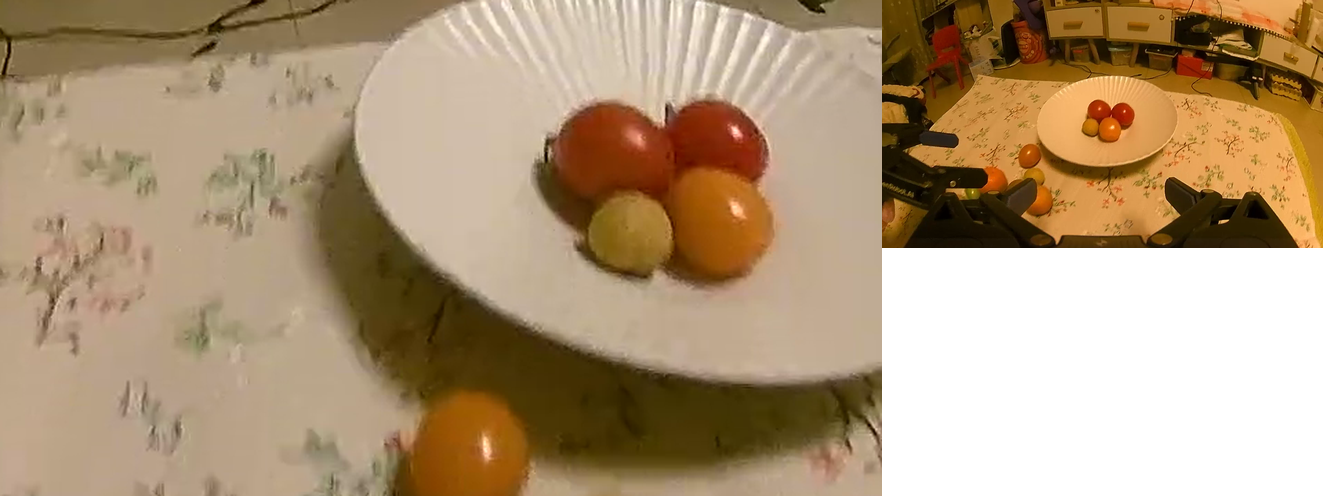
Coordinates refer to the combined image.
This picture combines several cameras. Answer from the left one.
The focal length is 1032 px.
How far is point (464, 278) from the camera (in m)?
0.263
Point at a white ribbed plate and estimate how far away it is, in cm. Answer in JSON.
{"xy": [438, 82], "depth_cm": 34.0}
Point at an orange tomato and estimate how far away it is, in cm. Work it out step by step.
Position in the image: (459, 466)
Opposite edges: (413, 438), (518, 491)
Span in pixels = √((518 - 413)² + (491 - 438)²) = 118 px
Real span ≈ 2.8 cm
Distance from the camera = focal length × real span / span in pixels = 1032 × 2.8 / 118 = 24.5 cm
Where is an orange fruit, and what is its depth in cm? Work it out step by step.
Position in the image: (719, 223)
Opposite edges: (720, 171), (720, 280)
Span in pixels = 280 - 171 = 109 px
Real span ≈ 3.5 cm
Distance from the camera = focal length × real span / span in pixels = 1032 × 3.5 / 109 = 33.1 cm
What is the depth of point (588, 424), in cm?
28.3
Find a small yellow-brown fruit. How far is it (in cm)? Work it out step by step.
Position in the image: (627, 233)
Opposite edges: (591, 216), (671, 252)
Span in pixels = √((671 - 591)² + (252 - 216)²) = 88 px
Real span ≈ 2.7 cm
Distance from the camera = focal length × real span / span in pixels = 1032 × 2.7 / 88 = 31.7 cm
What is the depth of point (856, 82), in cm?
37.6
